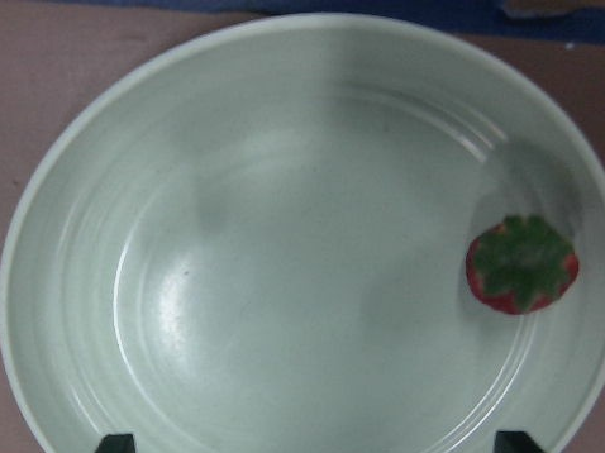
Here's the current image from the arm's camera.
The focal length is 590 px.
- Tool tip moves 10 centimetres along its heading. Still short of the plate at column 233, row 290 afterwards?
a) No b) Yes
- a
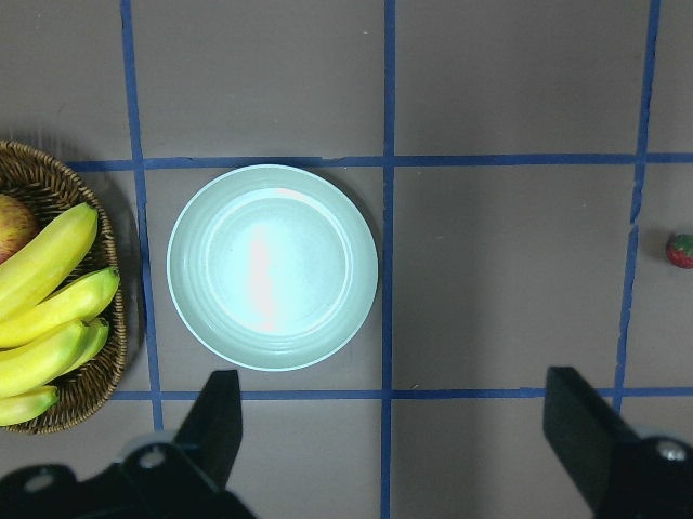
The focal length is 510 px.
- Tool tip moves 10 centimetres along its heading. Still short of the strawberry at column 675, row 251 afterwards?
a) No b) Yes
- b
